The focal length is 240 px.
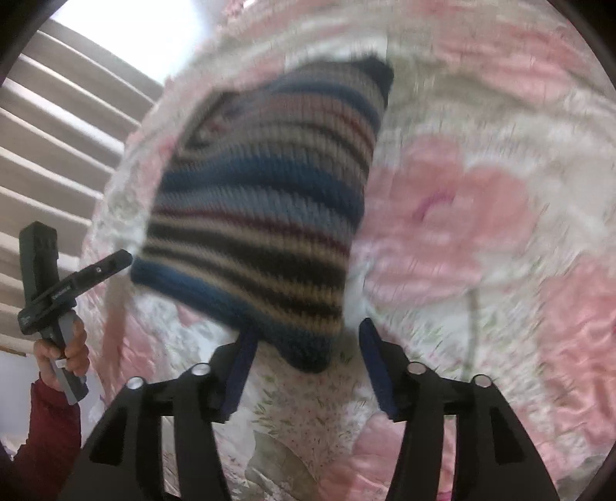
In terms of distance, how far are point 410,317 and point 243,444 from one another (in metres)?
0.182

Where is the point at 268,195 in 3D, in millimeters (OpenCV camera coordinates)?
(-24, -41, 139)

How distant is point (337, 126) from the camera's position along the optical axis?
0.142 m

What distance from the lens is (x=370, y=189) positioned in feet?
0.634

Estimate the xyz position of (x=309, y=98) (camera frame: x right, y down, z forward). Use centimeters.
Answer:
(0.2, -12.2, 14.6)

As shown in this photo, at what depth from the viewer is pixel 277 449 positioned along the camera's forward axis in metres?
0.152

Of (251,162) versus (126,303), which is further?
(126,303)

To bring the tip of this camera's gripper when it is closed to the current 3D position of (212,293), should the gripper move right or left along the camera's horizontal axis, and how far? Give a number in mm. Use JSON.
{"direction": "left", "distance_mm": 73}

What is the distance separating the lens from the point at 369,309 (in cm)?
16.6

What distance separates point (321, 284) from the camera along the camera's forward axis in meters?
0.137

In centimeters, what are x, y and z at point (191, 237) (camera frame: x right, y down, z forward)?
(-9.7, -2.0, 18.0)

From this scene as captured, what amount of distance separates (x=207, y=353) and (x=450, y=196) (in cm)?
26.3

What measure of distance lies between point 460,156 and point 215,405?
245 mm

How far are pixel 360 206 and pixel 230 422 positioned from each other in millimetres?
214

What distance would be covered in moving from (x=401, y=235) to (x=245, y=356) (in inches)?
5.62

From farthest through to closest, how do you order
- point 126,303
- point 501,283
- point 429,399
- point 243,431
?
point 126,303
point 243,431
point 501,283
point 429,399

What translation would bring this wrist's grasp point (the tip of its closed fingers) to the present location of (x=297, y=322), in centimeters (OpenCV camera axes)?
(-0.7, 0.0, 0.7)

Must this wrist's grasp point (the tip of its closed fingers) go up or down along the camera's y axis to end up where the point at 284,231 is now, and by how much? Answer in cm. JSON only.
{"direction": "up", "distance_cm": 5.4}

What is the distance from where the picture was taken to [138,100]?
726 mm

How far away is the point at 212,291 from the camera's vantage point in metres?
0.166

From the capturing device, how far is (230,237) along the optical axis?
6.06 inches

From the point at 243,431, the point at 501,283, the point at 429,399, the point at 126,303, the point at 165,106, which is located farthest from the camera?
the point at 165,106

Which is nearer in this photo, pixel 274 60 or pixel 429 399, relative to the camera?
pixel 429 399

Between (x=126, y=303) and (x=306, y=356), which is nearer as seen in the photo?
(x=306, y=356)

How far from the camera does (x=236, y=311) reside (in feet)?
0.509

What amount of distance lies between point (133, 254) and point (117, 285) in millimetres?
70

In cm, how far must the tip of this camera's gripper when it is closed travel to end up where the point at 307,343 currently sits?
1.5
